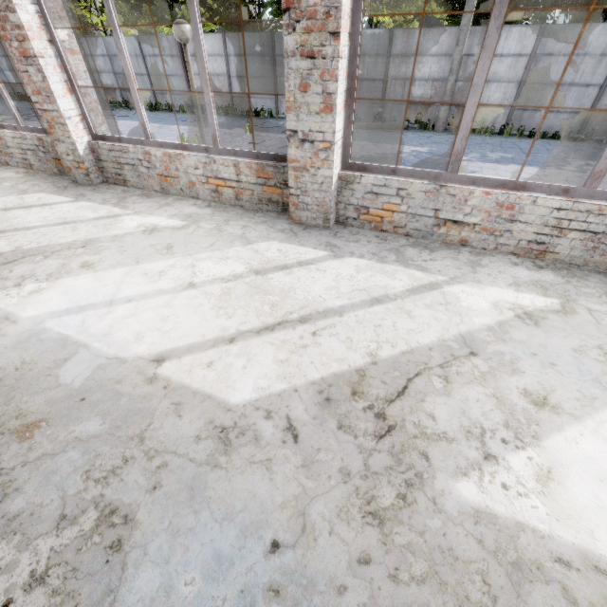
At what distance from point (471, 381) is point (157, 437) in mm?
2213

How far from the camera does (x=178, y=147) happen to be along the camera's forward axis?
4.66 meters

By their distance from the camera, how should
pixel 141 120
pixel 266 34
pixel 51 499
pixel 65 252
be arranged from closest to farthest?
pixel 51 499 < pixel 65 252 < pixel 141 120 < pixel 266 34

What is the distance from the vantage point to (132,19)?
2083 cm

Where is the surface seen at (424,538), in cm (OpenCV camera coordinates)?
(61, 119, 153)

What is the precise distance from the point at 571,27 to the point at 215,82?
17.1 metres

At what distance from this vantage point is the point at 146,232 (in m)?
4.10

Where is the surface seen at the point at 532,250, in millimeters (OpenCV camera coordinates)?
(2624, -603, 3477)

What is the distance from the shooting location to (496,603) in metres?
1.35

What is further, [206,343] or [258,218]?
[258,218]

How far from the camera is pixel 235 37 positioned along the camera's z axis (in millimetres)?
16359

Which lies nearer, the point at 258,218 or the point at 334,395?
the point at 334,395

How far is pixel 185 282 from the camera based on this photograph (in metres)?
3.23

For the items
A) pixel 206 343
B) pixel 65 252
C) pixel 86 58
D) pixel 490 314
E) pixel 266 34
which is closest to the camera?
pixel 206 343

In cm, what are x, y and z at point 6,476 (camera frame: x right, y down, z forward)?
(-173, 101, 177)

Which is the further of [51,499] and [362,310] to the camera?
[362,310]

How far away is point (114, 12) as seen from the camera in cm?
388

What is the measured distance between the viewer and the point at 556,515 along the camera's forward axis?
5.26 ft

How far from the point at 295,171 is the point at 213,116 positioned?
4.82ft

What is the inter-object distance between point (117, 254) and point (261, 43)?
1808 cm

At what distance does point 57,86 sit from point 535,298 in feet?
23.1

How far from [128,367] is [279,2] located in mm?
25145

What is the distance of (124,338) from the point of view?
2.61 meters
